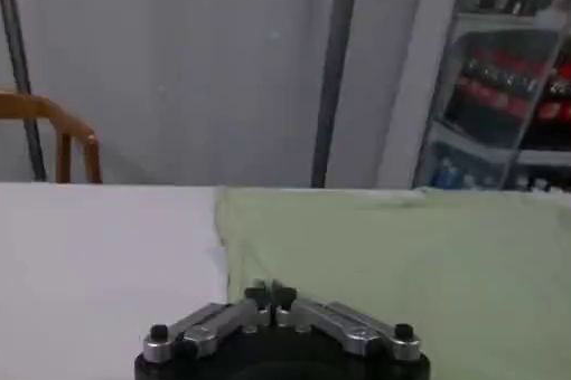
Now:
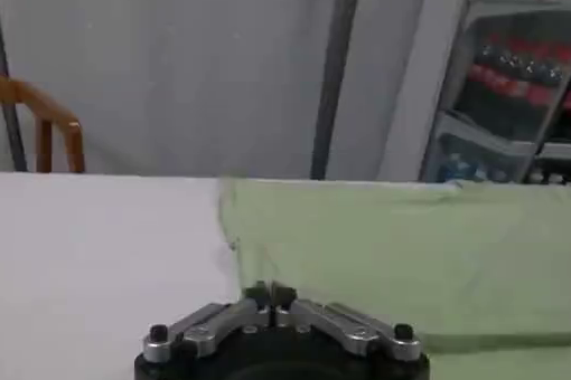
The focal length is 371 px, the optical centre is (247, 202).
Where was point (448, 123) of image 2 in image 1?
[439, 131]
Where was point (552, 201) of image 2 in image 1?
[504, 206]
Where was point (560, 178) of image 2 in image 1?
[544, 183]
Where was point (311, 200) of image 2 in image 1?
[292, 206]
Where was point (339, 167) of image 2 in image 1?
[338, 172]
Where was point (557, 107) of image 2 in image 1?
[532, 119]
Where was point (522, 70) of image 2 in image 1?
[502, 83]
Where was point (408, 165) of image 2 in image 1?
[402, 171]
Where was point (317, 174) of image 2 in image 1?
[316, 182]
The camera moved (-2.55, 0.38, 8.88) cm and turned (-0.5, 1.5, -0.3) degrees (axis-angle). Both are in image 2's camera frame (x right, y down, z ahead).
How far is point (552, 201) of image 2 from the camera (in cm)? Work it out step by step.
Same point in image 1: (504, 206)
Lens distortion: small
Corrected for the turn = (504, 206) rotated by (0.5, -1.5, 0.3) degrees = (490, 204)
Parallax in x = 490 - 552 = -62 px
Pixels from centre = 490 - 247 = 243 px
Depth = (focal length · move right - pixels from centre · move ahead) / parallax = (371 · (-2.55) - 243 · 8.88) / (-62) = (-946.05 - 2157.84) / (-62) = -3103.89 / (-62) = 50.1 cm
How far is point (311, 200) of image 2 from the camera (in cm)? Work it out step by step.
Same point in image 1: (292, 206)
Lens distortion: small
Corrected for the turn = (292, 206) rotated by (0.5, -1.5, 0.3) degrees = (282, 203)
Parallax in x = 282 - 311 = -29 px
Pixels from centre = 282 - 247 = 35 px
Depth = (focal length · move right - pixels from centre · move ahead) / parallax = (371 · (-2.55) - 35 · 8.88) / (-29) = (-946.05 - 310.8) / (-29) = -1256.85 / (-29) = 43.3 cm
